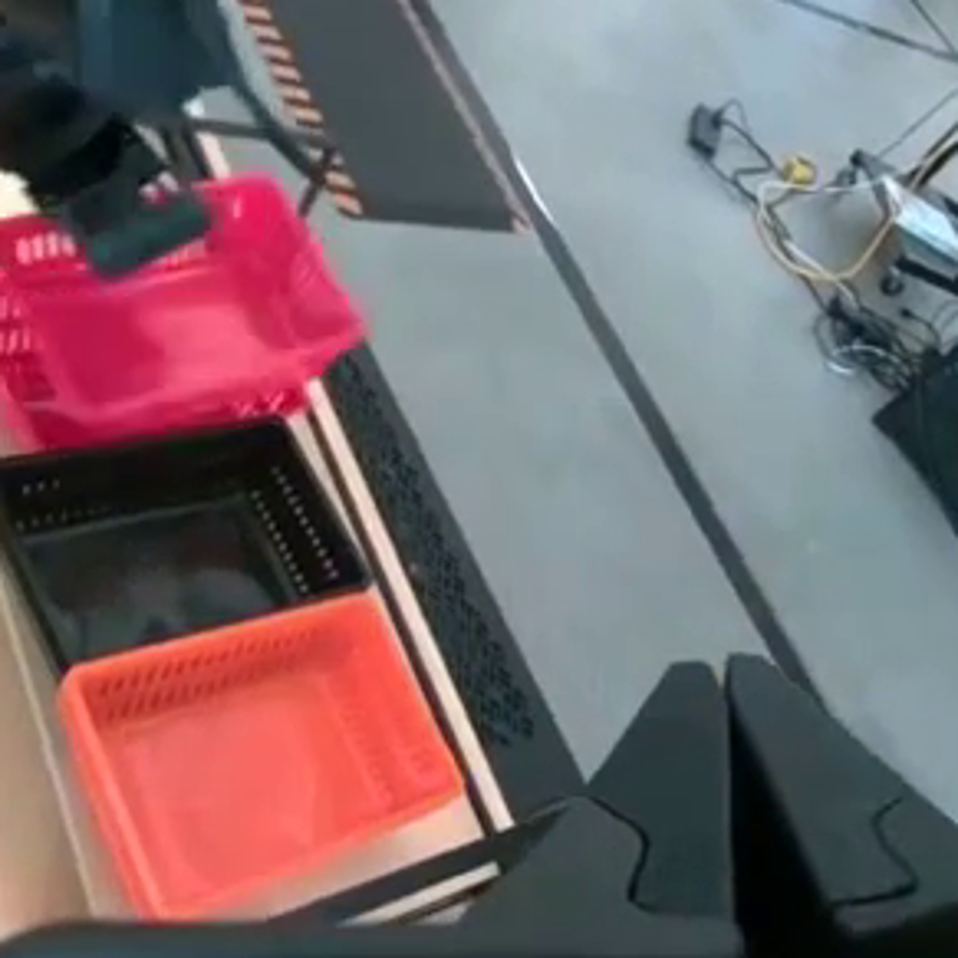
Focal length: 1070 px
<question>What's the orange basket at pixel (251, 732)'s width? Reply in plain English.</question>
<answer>Just about 6.2 inches.</answer>
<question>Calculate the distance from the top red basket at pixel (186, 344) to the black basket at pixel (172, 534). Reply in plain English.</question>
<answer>Just about 4.1 inches.</answer>
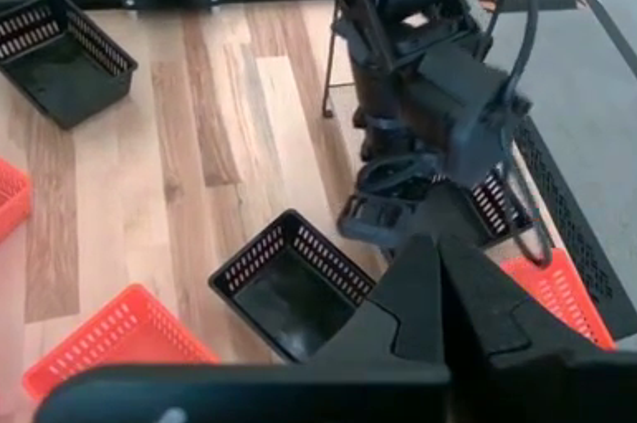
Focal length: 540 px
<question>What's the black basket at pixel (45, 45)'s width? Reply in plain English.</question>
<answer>Just about 4.5 inches.</answer>
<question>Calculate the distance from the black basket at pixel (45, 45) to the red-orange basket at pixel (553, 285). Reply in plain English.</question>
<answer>Just about 26.1 inches.</answer>
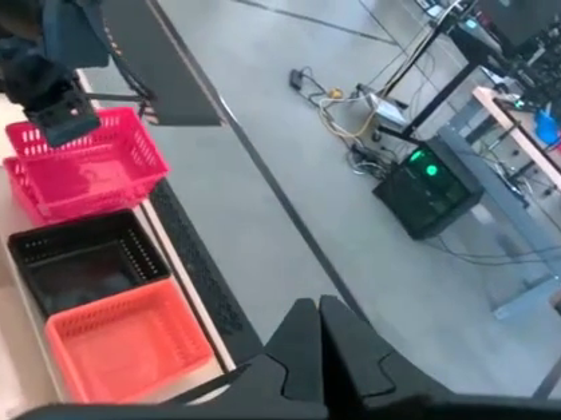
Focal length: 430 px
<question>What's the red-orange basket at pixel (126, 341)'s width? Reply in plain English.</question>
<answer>Just about 6.2 inches.</answer>
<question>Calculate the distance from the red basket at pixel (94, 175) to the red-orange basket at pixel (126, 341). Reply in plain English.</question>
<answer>Just about 9.7 inches.</answer>
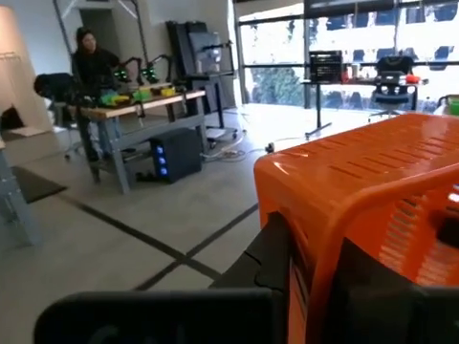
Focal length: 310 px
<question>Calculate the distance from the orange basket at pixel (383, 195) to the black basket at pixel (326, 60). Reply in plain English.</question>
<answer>Just about 187.3 inches.</answer>
